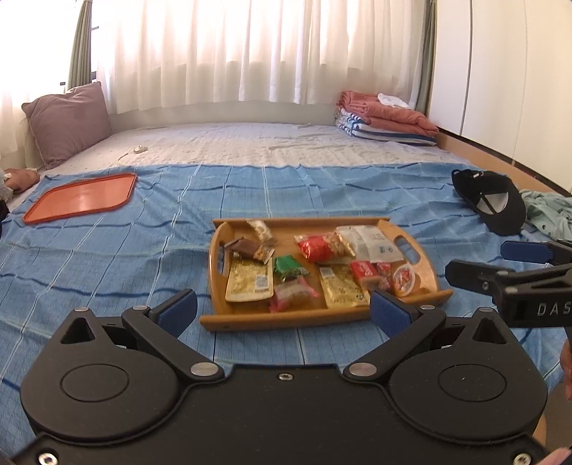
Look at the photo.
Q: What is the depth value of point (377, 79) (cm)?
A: 158.4 cm.
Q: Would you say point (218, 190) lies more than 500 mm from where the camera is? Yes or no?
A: Yes.
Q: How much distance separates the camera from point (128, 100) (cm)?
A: 137.1 cm.
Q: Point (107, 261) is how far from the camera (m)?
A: 0.411 m.
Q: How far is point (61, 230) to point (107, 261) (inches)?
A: 8.9 in.
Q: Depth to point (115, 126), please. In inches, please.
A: 56.6 in.
